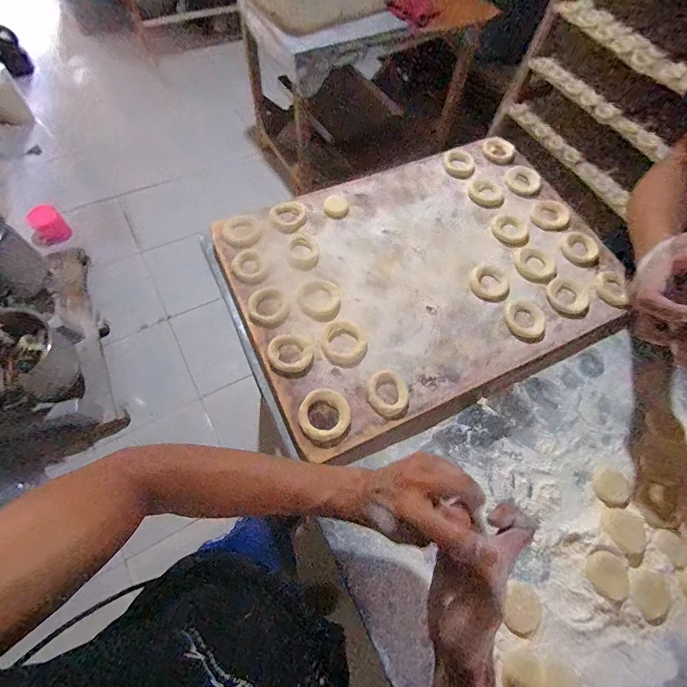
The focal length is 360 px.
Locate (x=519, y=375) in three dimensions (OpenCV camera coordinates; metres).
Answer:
(0.268, 0.049, 0.546)

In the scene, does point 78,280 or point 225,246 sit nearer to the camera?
point 225,246

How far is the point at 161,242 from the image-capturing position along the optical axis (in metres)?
1.740

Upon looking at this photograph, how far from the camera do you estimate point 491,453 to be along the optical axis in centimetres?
49.9

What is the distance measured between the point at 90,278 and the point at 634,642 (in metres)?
1.959

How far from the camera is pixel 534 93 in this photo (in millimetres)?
1574

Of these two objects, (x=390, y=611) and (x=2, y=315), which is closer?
(x=390, y=611)

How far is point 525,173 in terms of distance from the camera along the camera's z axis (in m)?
0.693

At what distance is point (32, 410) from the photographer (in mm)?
1117

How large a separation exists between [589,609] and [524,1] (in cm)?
219.6

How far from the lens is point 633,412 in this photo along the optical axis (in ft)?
1.768

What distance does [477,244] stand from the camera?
62.6 centimetres

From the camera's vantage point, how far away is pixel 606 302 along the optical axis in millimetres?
582

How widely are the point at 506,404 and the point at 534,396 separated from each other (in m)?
0.048

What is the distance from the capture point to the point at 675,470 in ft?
1.622

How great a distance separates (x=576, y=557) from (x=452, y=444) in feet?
0.617

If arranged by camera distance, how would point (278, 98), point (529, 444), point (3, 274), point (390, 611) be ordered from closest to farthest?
1. point (390, 611)
2. point (529, 444)
3. point (3, 274)
4. point (278, 98)

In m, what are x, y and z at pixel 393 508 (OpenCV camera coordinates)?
(0.042, 0.138, 0.302)

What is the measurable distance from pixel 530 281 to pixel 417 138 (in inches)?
67.06

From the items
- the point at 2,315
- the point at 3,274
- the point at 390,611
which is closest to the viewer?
the point at 390,611

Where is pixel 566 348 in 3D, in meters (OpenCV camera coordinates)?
(0.349, 0.008, 0.562)

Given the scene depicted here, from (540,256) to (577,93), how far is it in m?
1.253

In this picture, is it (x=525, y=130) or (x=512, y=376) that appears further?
(x=525, y=130)
